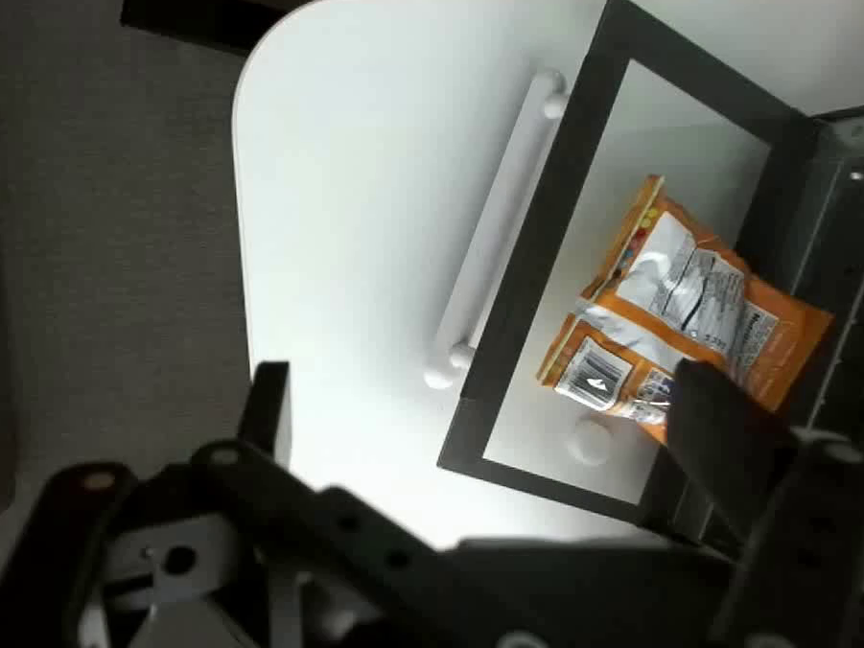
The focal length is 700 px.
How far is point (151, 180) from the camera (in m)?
1.120
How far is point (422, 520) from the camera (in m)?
0.446
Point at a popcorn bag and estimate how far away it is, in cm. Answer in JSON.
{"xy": [675, 304], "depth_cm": 38.7}
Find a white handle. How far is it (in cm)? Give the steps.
Position in the image: (543, 107)
Edge pixels: (438, 388), (556, 71)
Size in pixels = sqrt((556 - 438)**2 + (388 - 71)**2) = 338 px
Physical size ~ 19.9 cm
Distance from the camera = focal length * physical size / size in pixels = 700 * 19.9 / 338 = 41.2 cm
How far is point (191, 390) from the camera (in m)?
1.165
